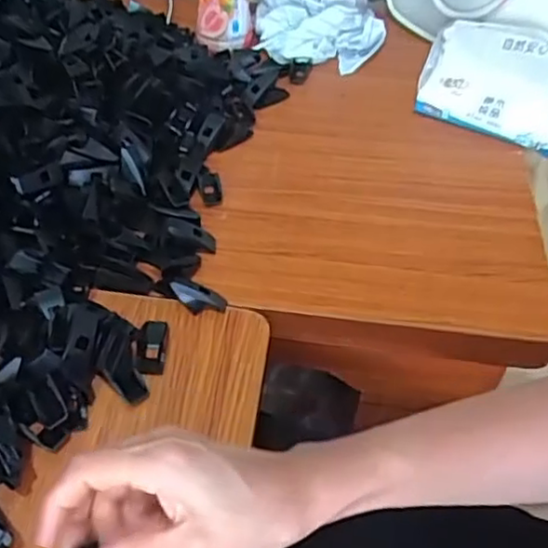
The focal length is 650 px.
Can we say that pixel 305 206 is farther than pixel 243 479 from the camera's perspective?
Yes

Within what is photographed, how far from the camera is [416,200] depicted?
55.1cm

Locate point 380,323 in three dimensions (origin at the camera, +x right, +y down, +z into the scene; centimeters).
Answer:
(7.3, 3.5, 45.7)

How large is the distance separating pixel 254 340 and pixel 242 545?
16.7 centimetres

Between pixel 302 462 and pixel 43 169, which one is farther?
pixel 43 169

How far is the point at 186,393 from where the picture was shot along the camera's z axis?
15.92 inches

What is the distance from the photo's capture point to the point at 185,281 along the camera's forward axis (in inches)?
17.58

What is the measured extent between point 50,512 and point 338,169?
15.41 inches

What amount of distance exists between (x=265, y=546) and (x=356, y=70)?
540 mm

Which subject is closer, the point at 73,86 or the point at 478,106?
the point at 73,86

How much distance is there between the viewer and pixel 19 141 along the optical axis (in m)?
0.454

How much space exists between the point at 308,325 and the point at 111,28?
1.144ft

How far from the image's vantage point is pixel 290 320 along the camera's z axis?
464 mm

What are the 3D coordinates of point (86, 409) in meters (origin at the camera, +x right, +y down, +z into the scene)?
(-0.117, 0.084, 0.388)

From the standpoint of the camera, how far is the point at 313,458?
0.317 metres

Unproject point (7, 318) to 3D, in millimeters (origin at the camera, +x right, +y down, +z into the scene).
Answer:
(-175, 29, 407)

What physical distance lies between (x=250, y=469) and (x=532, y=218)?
0.353m

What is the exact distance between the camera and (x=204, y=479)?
28.2 cm

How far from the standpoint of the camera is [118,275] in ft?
1.541

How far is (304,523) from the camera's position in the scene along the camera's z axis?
29.5cm

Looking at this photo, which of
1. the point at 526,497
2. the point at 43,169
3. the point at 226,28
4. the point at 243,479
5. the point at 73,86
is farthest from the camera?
the point at 226,28

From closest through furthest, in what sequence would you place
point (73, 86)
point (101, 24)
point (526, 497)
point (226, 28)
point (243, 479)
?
point (243, 479) → point (526, 497) → point (73, 86) → point (101, 24) → point (226, 28)

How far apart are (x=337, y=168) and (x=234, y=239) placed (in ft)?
0.426
